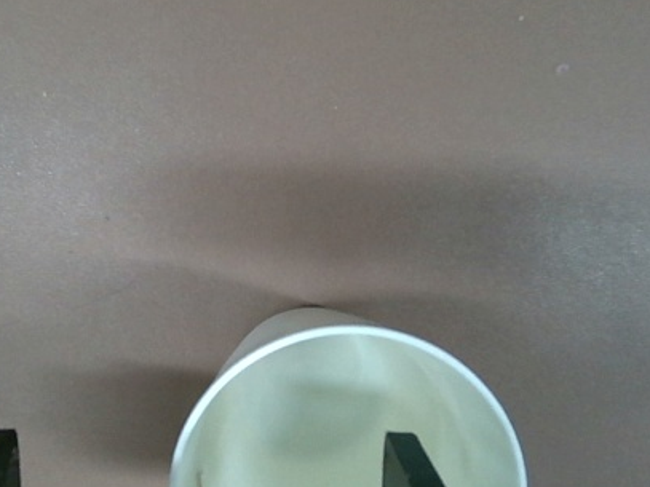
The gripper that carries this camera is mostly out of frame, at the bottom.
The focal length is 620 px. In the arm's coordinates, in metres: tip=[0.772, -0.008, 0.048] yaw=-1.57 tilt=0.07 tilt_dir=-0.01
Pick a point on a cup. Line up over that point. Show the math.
Cup: pixel (278, 452)
Spot straight below the gripper: (201, 466)
Error right in the image ≈ 0.023 m
Error up in the image ≈ -0.014 m (measured in the arm's xy plane; from this camera angle, the point appears above the landing spot)
Image right, in the arm's axes = (cos(yaw), sin(yaw)) = (cos(-1.57), sin(-1.57)) = (0.001, -1.000)
Image up, in the arm's axes = (-sin(yaw), cos(yaw)) = (1.000, 0.001)
Move = error right × image right + error up × image up = 0.023 × (0.001, -1.000) + (-0.014) × (1.000, 0.001) = (-0.014, -0.023) m
New position = tip + move = (0.772, -0.008) + (-0.014, -0.023) = (0.758, -0.031) m
Distance to move = √((-0.014)² + (-0.023)²) = 0.027 m
Already lined up (within 0.02 m)? 0.027 ≥ 0.02, so no
